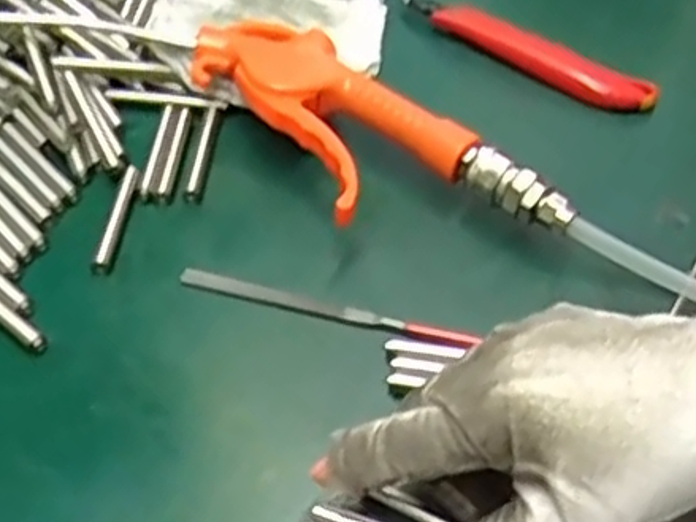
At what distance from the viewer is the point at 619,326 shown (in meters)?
0.296

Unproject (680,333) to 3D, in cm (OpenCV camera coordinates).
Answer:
(9.9, 2.2, 28.0)

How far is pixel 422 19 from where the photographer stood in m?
0.530

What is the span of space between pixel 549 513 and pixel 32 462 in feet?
0.613

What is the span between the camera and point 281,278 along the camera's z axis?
0.422 metres

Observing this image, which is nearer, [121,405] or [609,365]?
[609,365]

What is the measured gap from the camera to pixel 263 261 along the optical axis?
42.4 centimetres

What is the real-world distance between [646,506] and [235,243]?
0.729ft

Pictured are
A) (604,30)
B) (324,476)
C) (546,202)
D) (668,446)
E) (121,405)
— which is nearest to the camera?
(668,446)

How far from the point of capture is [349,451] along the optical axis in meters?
0.305

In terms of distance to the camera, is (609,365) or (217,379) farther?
(217,379)

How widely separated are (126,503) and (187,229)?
135 mm

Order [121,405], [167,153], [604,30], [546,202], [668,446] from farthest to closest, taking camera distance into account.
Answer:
[604,30] > [167,153] > [546,202] > [121,405] > [668,446]

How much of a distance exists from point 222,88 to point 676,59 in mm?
276

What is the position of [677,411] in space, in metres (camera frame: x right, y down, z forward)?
(0.092, 0.042, 0.261)

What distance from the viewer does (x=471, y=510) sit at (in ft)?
1.042

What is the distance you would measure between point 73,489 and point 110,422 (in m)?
0.029

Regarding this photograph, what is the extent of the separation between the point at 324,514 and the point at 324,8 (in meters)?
0.306

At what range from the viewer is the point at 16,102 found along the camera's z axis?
0.470 m

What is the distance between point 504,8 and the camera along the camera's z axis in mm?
633

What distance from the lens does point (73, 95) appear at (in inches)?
18.40

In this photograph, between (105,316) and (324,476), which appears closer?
(324,476)

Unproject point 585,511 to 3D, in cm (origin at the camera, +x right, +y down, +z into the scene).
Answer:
(6.8, 7.2, 26.9)
